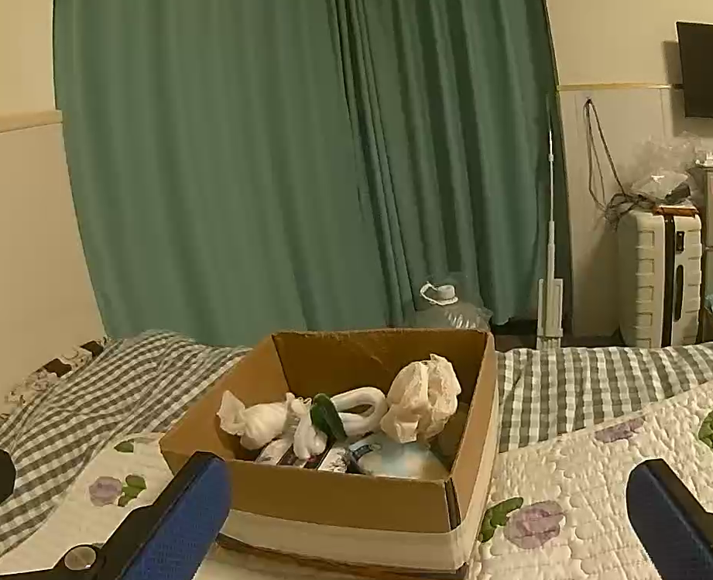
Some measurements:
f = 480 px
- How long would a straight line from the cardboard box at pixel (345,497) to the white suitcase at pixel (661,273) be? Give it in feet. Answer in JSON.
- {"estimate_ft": 5.4}
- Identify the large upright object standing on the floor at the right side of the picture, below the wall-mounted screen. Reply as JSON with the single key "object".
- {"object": "suitcase"}
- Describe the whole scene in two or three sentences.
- An open cardboard box holding several wrapped or bundled items sits on a bed with checked and flower-patterned covers. Behind it, drawn curtains cover much of the wall, and some luggage stands to the right. Two blue-padded gripper jaws reach in from the lower edge of the view.
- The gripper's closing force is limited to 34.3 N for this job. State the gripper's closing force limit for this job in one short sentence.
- The closing force limit is 34.3 N.
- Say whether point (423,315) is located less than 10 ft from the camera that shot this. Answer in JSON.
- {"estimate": true}
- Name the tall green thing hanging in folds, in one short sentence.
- It is a curtain.
